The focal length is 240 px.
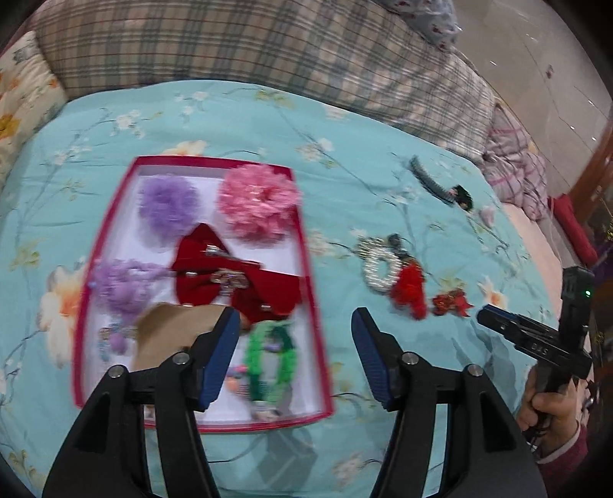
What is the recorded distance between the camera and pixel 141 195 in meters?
0.20

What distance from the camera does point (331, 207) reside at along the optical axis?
0.33 metres

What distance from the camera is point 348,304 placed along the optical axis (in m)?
0.25

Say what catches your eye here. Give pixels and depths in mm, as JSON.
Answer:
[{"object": "green scrunchie", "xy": [270, 356], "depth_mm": 181}, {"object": "red-rimmed white box", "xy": [312, 307], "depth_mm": 205}, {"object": "red bow", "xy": [234, 276], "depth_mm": 204}]

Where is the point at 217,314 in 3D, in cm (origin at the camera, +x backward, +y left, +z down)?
(-17.5, 6.1, 5.0)

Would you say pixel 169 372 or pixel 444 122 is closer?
pixel 169 372

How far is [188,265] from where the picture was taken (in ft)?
0.66

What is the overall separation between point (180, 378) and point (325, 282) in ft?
0.67

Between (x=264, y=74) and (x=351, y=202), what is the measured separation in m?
0.31

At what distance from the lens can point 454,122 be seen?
54.7cm

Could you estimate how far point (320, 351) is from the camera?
185 mm

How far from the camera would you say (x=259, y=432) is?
0.481ft

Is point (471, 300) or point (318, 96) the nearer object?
point (471, 300)

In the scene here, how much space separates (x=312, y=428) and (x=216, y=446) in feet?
0.27

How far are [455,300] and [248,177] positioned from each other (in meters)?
0.30

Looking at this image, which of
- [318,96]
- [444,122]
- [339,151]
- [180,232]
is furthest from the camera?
[444,122]

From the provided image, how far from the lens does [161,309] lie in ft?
0.49

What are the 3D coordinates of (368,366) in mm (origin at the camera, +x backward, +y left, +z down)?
(-86, -30, 48)
